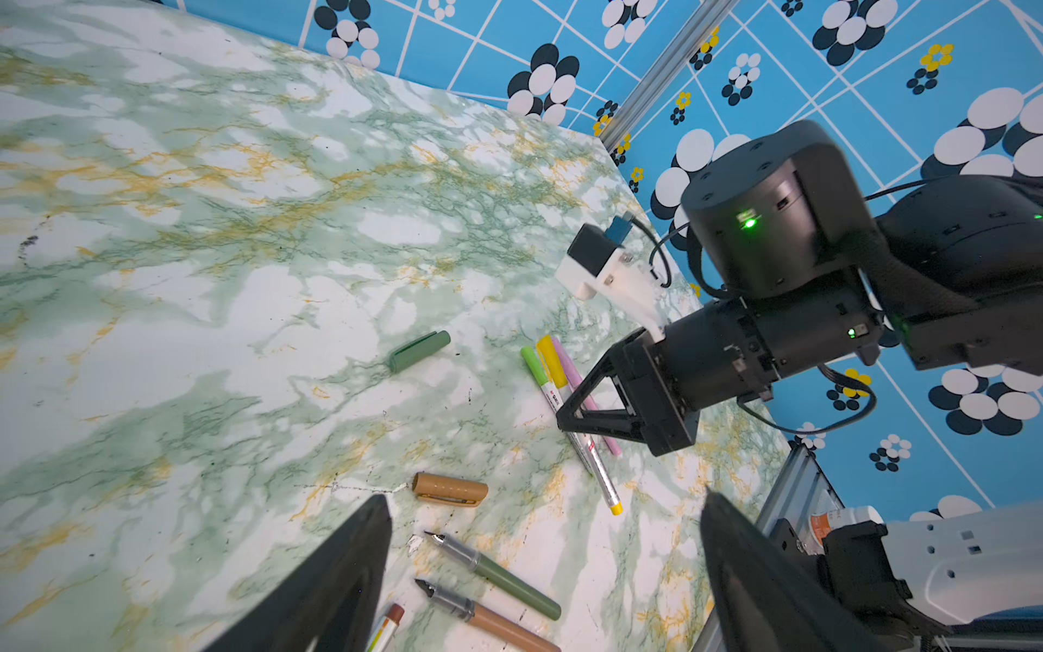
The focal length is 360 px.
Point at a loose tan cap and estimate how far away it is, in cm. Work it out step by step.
Position in the image: (448, 487)
Endpoints: (412, 484), (485, 497)
Span in the image = √((485 − 412)² + (497 − 484)²) = 74 px
Actual span ≈ 5.7 cm
Depth = focal length × actual span ÷ span in the image = 360 × 5.7 ÷ 74 = 27.7 cm
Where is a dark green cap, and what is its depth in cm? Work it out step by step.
Position in the image: (421, 350)
Endpoints: (387, 366), (448, 333)
Span in the image = √((448 − 387)² + (366 − 333)²) = 69 px
Actual span ≈ 5.8 cm
Depth = focal length × actual span ÷ span in the image = 360 × 5.8 ÷ 69 = 30.3 cm
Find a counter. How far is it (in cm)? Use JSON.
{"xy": [226, 282], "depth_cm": 26.2}
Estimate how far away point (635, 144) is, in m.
0.839
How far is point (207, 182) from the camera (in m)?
0.288
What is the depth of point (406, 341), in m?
0.322
